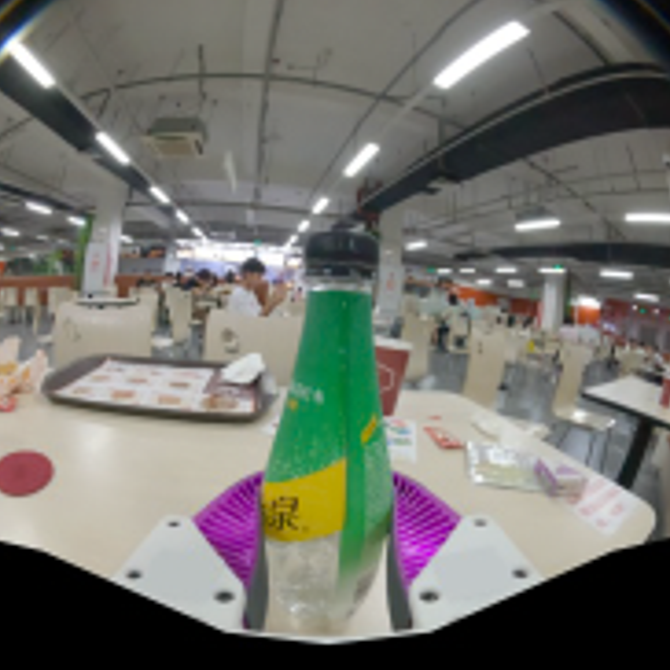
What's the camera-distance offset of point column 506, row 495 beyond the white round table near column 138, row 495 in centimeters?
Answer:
6.7 cm
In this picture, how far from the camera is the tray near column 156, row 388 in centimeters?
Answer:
47.7 cm
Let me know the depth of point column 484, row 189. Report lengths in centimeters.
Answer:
497.6 cm
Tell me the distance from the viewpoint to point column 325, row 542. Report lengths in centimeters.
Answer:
9.1 cm
